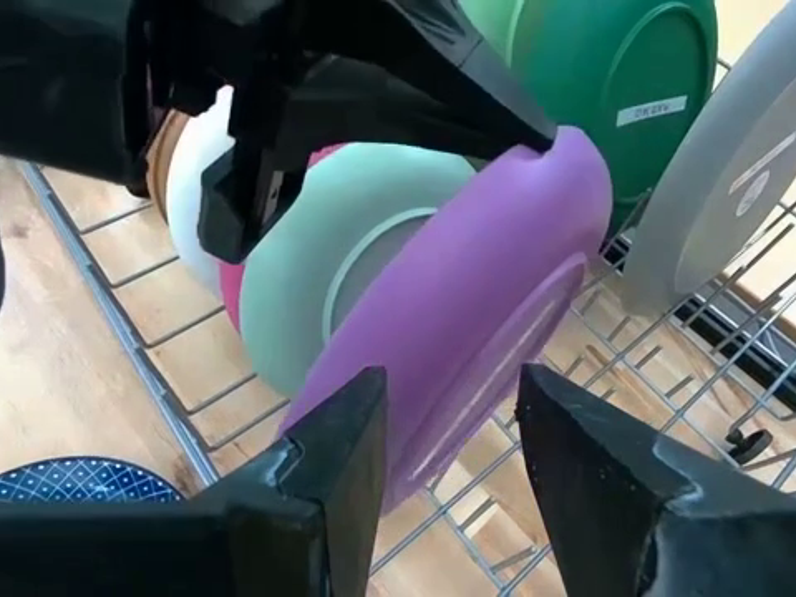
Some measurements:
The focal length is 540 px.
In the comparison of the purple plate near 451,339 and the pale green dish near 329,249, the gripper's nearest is the purple plate.
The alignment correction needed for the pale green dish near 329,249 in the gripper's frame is 5.6 cm left and 2.4 cm down.
